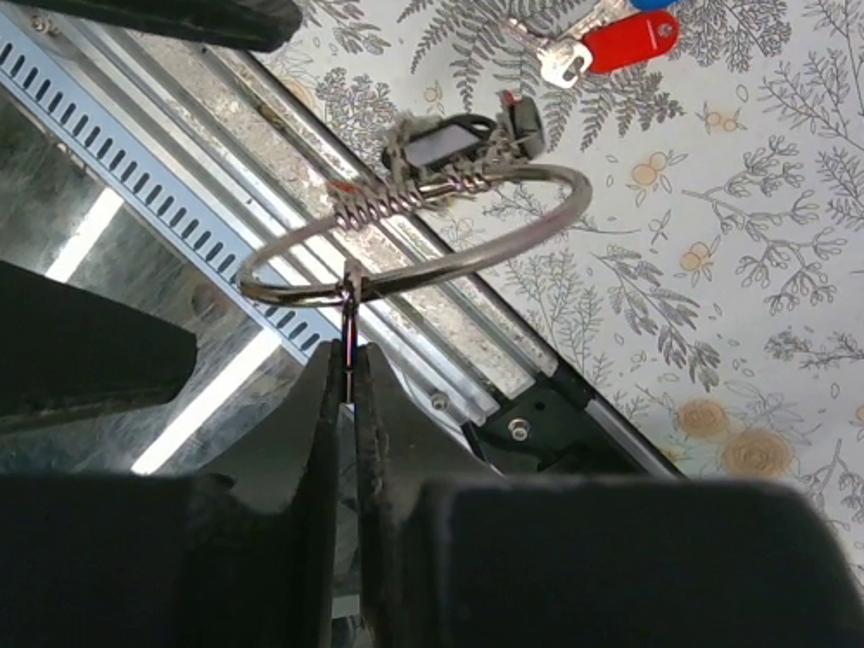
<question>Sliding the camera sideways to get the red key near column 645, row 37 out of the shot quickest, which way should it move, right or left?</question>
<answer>left</answer>
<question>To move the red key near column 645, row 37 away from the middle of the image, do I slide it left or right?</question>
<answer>right</answer>
